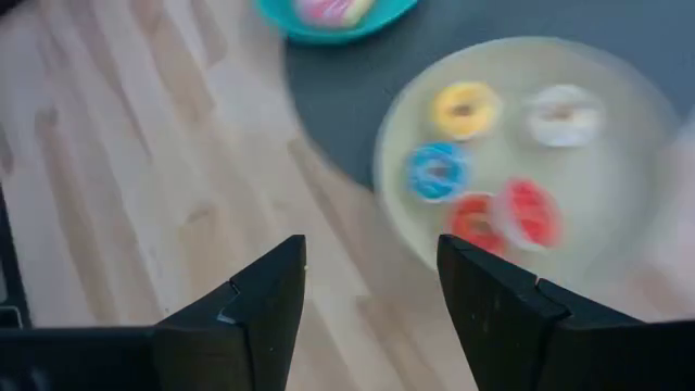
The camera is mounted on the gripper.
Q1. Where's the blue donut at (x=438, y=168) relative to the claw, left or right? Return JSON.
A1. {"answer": "right"}

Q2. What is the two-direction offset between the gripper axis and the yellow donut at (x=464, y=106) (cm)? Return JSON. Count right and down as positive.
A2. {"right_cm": 8.0, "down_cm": -2.4}

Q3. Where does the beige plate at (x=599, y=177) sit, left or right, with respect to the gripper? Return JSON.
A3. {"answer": "right"}

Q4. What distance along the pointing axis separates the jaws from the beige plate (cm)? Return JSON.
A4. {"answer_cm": 14.8}

